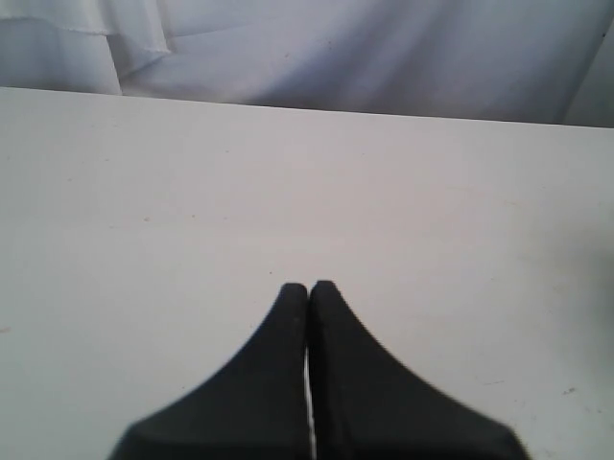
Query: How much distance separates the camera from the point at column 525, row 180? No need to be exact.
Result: About 539 millimetres.
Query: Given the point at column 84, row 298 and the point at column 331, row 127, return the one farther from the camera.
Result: The point at column 331, row 127.
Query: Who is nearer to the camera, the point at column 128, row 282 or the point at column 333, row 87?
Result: The point at column 128, row 282.
